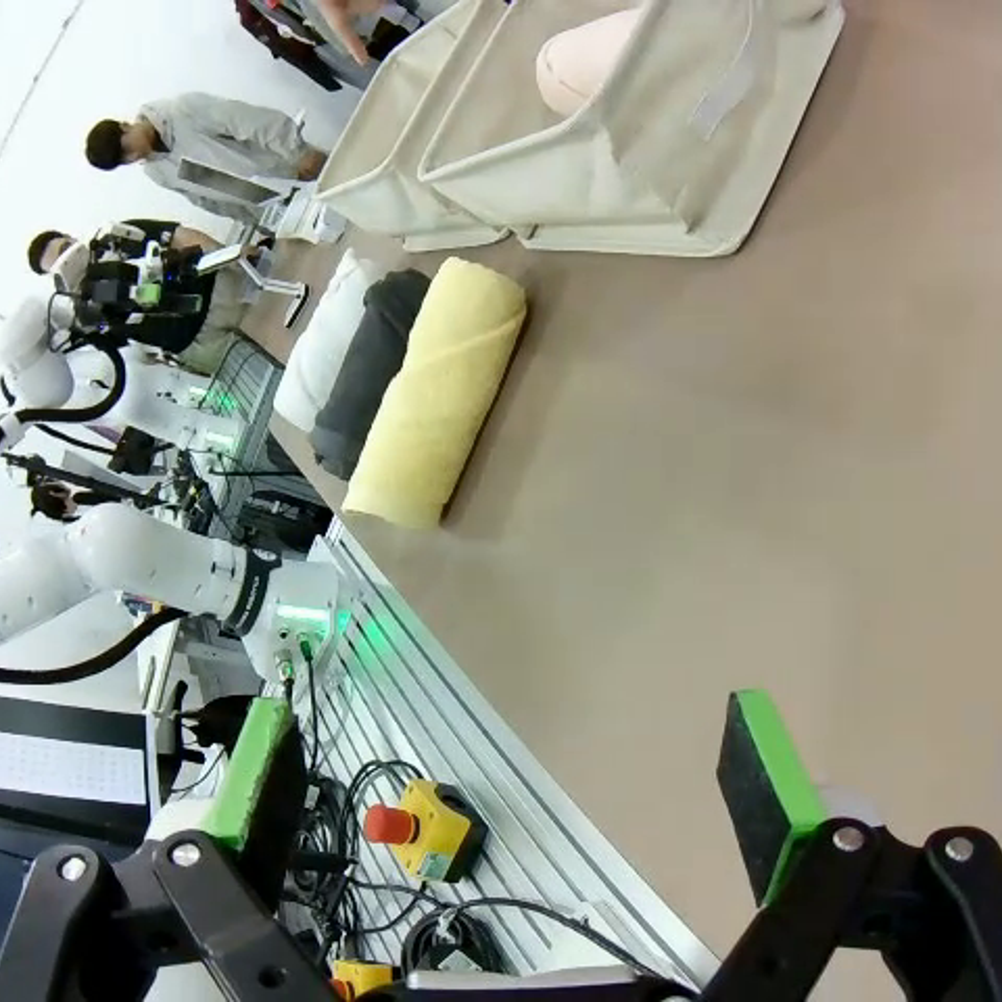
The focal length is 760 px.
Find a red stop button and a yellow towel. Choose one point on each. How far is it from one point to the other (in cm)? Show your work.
Red stop button: at (418, 825), depth ~ 66.5 cm
Yellow towel: at (437, 389), depth ~ 56.5 cm
Offset in the image plane ~ 38.7 cm
Depth offset = 66.5 - 56.5 = 10.0 cm
Straight-line distance = sqrt(offset in the image plane**2 + depth offset**2) = sqrt(38.7**2 + 10.0**2) = 40.0 cm
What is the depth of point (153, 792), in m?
1.13
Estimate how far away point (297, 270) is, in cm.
221.1
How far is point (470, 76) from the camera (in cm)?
57.0
